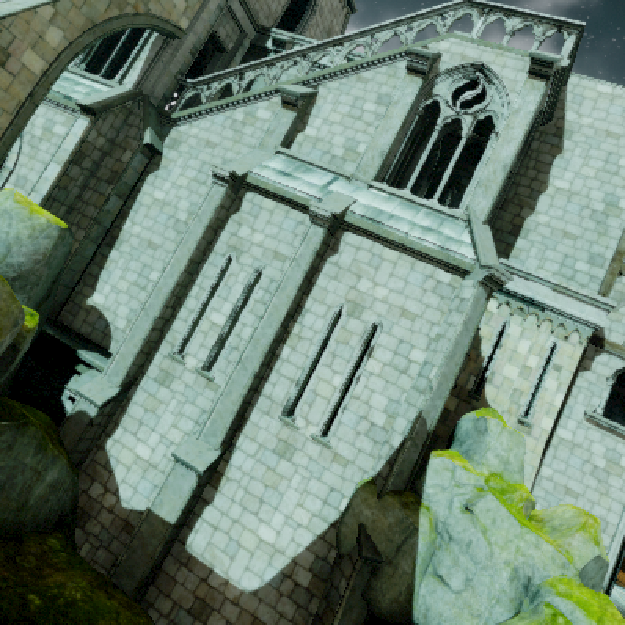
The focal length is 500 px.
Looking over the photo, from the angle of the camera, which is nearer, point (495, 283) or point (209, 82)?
point (495, 283)

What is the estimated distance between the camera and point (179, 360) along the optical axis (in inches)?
525

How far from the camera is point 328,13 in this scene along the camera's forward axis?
2294 cm

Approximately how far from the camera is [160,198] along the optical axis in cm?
1583

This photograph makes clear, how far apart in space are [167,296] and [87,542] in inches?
235

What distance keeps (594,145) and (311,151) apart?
8.89m

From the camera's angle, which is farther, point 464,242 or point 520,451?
point 464,242

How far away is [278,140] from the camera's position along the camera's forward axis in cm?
1454

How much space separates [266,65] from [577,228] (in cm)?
1098

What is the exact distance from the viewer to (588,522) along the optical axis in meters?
9.72

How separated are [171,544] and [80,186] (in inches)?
413

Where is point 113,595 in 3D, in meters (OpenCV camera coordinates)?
(-3.74, 5.35, 10.49)

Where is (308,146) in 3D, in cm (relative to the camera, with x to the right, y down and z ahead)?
(-8, -501, 1471)

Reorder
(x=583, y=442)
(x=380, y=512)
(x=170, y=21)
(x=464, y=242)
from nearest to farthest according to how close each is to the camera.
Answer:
(x=380, y=512) → (x=464, y=242) → (x=583, y=442) → (x=170, y=21)

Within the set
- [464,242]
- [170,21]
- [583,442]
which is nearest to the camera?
[464,242]

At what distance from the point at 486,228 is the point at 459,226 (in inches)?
26.8

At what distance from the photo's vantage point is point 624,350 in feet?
46.2

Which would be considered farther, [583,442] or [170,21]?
[170,21]

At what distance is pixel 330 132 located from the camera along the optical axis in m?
14.6

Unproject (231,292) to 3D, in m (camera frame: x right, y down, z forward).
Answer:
(-2.07, -0.57, 13.35)

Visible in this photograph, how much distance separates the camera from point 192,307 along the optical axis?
13.6 m

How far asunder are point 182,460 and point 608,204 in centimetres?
1371

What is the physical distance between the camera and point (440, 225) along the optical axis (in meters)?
12.4
